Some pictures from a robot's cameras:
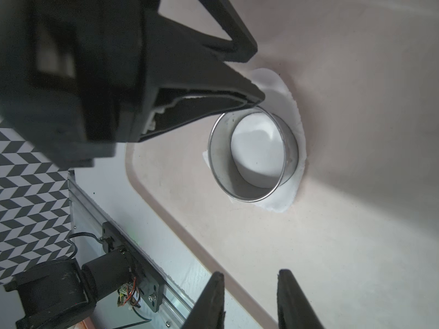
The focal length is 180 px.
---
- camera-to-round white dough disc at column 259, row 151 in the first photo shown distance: 15.9 cm
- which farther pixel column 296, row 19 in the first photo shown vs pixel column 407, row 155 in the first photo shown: pixel column 296, row 19 in the first photo shown
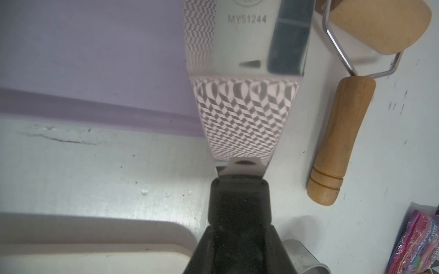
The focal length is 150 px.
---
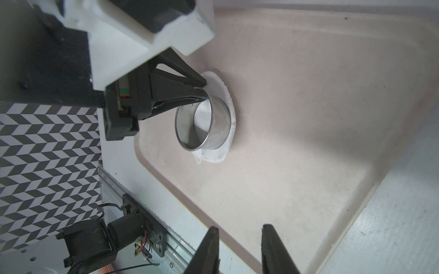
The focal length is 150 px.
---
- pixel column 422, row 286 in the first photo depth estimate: 10.9 cm
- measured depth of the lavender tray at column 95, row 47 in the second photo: 8.8 cm
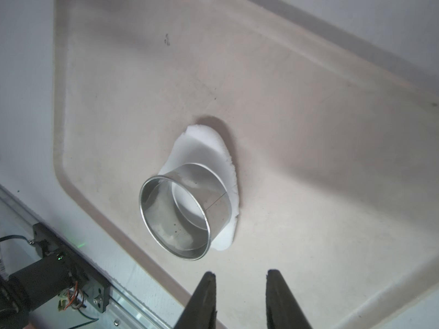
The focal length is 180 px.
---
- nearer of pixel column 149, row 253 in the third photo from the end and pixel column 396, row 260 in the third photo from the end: pixel column 149, row 253 in the third photo from the end
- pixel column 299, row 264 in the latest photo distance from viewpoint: 15.1 cm
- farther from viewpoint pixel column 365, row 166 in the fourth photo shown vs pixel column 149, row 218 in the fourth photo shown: pixel column 149, row 218 in the fourth photo shown
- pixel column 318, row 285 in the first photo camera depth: 14.9 cm
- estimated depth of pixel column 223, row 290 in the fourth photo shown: 19.3 cm
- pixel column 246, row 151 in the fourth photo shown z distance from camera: 14.6 cm
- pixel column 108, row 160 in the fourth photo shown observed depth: 22.0 cm
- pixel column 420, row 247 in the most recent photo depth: 11.4 cm
